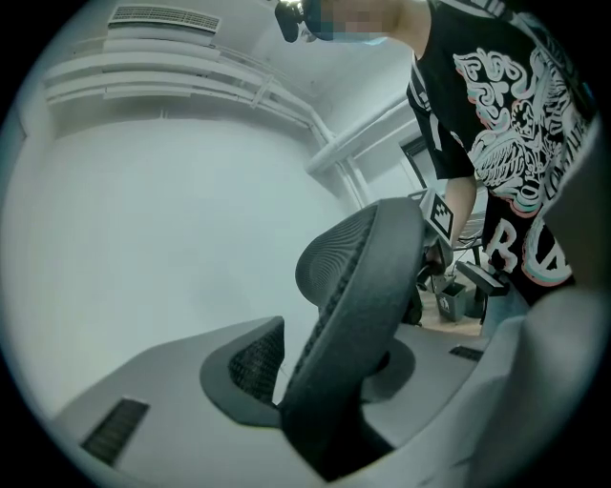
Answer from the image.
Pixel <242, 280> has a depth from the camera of 898 mm.
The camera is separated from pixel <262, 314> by 904 mm.
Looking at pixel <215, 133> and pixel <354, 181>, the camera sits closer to pixel <215, 133>.
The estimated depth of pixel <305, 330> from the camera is 1077 mm.
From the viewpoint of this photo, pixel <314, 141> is 2028 mm away.
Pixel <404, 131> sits 1331 mm from the camera.
